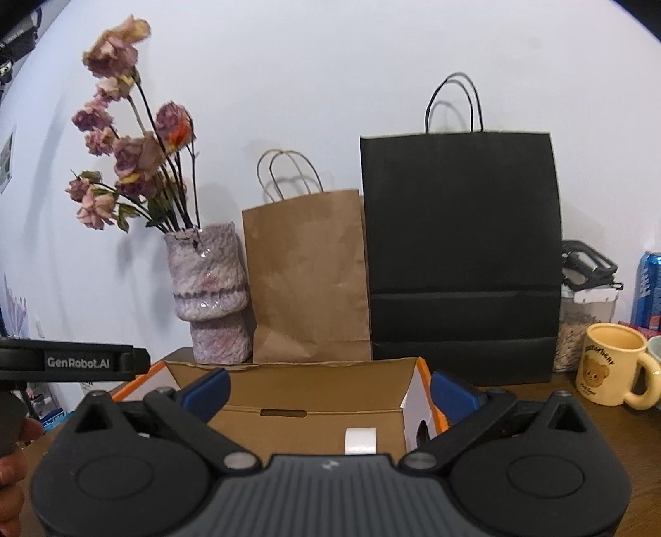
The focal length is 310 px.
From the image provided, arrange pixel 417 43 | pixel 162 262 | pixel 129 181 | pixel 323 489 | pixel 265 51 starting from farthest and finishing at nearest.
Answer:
pixel 162 262 > pixel 265 51 > pixel 417 43 > pixel 129 181 > pixel 323 489

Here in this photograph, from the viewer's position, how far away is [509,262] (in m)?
0.32

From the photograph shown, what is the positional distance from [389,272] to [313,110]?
1.012 ft

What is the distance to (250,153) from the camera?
1.620ft

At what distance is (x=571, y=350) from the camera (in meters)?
0.33

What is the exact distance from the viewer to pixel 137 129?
0.55m

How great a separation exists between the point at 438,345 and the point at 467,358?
0.04 m

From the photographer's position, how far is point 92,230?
0.68m

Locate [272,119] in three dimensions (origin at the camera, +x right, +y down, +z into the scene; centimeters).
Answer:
(-10.3, -31.5, 46.6)

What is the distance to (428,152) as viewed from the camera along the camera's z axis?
12.91 inches

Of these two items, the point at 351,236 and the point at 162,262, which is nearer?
the point at 351,236

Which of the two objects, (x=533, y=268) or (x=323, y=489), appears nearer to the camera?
(x=323, y=489)

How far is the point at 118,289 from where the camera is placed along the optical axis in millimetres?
690

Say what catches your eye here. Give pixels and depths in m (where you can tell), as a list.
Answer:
- white tape roll (360, 440): 0.239 m
- yellow mug (614, 370)

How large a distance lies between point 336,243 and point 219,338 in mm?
248

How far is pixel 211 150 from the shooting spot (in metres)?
0.51

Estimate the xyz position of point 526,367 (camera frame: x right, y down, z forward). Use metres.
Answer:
(0.258, 0.090, 0.341)

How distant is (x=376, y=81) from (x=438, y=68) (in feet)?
0.35
